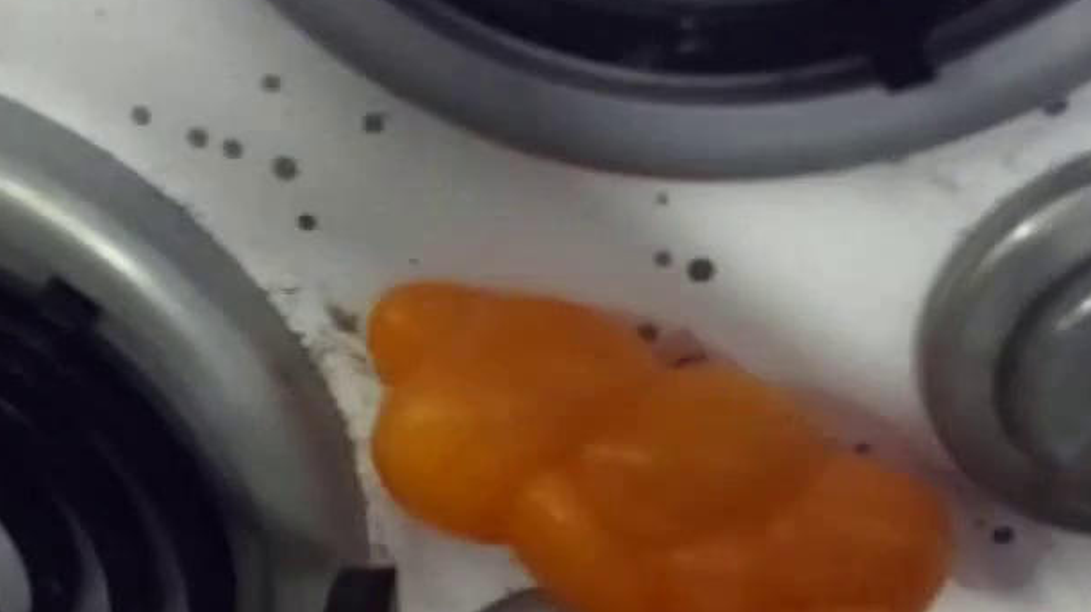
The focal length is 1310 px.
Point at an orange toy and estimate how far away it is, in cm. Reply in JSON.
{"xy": [684, 509], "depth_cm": 15.5}
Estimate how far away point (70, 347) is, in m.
0.165
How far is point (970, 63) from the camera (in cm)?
13.1
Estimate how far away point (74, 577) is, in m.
0.188
